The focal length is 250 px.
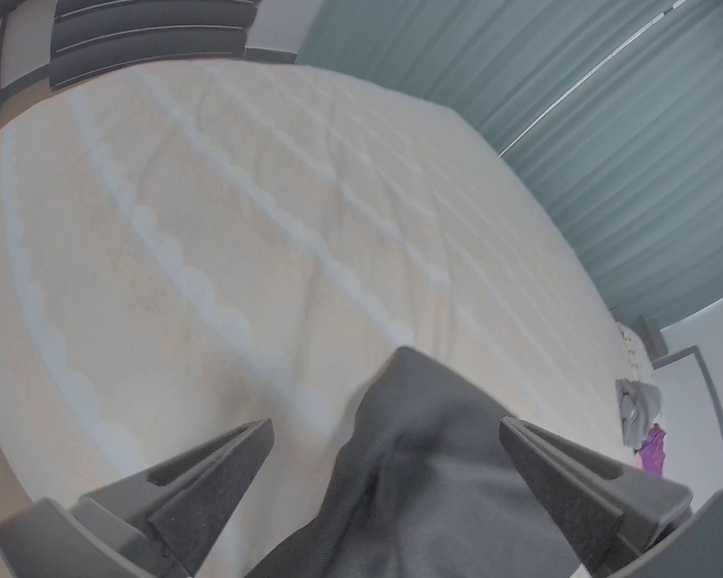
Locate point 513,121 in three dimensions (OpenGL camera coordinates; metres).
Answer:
(0.790, 0.928, -1.036)

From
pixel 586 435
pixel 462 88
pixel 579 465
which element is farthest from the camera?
pixel 462 88

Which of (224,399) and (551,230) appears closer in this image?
(224,399)

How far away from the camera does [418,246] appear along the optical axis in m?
0.228

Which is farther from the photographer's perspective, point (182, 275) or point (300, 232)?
point (300, 232)

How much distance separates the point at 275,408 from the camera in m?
0.107

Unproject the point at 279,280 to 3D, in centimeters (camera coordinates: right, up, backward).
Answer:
(-4.8, 0.5, -14.2)

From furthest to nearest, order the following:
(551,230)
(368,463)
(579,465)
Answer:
(551,230) → (368,463) → (579,465)

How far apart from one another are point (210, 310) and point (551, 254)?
76.1 cm

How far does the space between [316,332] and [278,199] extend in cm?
10.3

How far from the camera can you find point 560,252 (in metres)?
0.680

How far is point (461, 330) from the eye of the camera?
0.204 m

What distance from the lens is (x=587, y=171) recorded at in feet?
3.061

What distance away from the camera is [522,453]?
6.1cm

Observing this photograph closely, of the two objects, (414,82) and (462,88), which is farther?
(414,82)

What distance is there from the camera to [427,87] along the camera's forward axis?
1.179m

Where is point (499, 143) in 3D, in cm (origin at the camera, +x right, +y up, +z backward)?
(74.7, 83.5, -113.6)

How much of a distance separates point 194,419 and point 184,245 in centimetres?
9.2

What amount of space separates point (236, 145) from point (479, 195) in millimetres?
417

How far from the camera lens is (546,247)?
0.565 meters

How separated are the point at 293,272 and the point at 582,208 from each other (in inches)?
64.73

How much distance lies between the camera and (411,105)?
0.569 meters

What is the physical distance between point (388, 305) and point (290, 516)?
0.139 m
